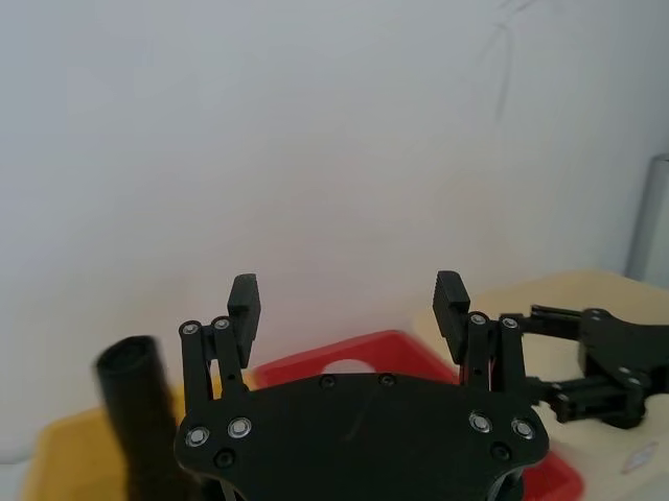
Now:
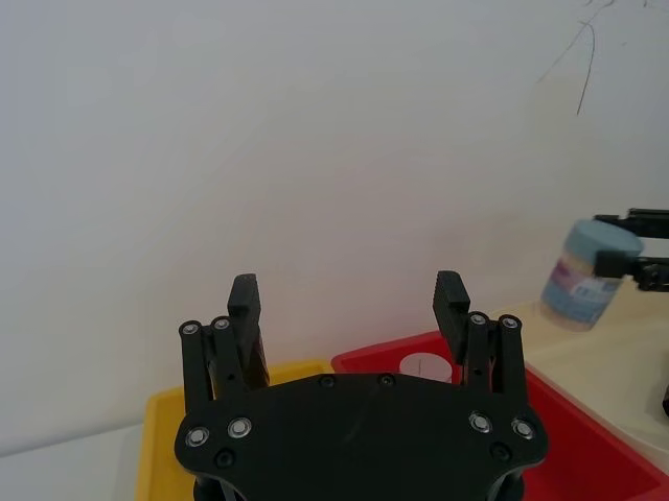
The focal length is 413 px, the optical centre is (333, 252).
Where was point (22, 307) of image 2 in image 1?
out of view
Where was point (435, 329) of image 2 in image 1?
[366, 333]
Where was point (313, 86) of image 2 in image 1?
[223, 80]
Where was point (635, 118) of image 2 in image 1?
[552, 121]
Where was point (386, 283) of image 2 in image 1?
[312, 288]
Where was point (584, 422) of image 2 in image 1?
hidden
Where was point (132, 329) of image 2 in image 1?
[25, 349]
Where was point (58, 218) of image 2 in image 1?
out of view
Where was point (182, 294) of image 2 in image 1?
[84, 308]
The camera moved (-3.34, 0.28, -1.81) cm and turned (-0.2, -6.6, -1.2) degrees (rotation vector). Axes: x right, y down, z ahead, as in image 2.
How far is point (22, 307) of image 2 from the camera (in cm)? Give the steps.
Match in image 1: out of view, so can't triangulate
Depth by eye ≈ 39.5 cm
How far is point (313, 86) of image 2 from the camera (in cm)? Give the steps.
Match in image 1: (223, 80)
Lens distortion: small
Without the rotation = (223, 80) rotated by (0.2, 6.6, 1.2) degrees = (276, 81)
Disparity in x = 276 − 313 = -37 px
Pixels from centre = 276 − 333 = -57 px
Depth = (focal length × move right − pixels from centre × move ahead) / disparity = (413 × (-3.34) − (-57) × (-1.81)) / (-37) = (-1379.42 − 103.17) / (-37) = -1482.59 / (-37) = 40.1 cm
